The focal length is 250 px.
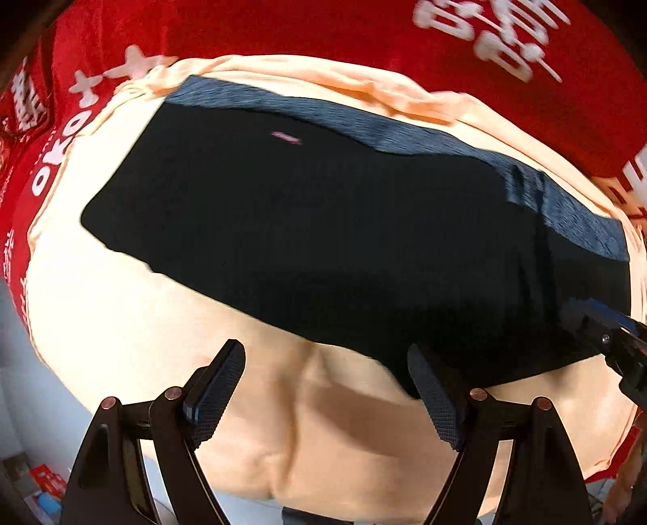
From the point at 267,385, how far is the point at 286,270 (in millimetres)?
87

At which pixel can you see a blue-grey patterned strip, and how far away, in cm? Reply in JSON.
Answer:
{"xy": [404, 129], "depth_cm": 19.6}

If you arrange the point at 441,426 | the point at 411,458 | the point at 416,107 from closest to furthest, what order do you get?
the point at 441,426 → the point at 411,458 → the point at 416,107

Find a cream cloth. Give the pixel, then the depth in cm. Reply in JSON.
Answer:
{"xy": [141, 323], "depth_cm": 16.8}

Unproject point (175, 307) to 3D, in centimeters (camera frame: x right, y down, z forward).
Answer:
(-11.8, 2.6, 17.2)

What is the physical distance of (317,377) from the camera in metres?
0.170

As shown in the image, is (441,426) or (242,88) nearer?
(441,426)

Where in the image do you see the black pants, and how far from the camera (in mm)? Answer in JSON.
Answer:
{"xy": [323, 242], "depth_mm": 175}

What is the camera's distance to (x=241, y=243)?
17.0 centimetres

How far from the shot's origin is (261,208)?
17.6 cm

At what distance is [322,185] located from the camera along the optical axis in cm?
18.5

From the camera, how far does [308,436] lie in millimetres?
164

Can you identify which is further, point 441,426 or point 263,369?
point 263,369

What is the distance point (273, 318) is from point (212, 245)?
0.227ft

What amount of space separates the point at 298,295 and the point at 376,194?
0.099 m

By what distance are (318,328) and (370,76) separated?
0.839 feet

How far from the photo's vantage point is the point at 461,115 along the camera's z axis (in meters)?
0.207

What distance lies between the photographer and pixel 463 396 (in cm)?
6.7

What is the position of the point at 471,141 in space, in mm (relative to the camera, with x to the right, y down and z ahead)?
(161, -147, 209)

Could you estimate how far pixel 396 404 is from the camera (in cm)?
15.9
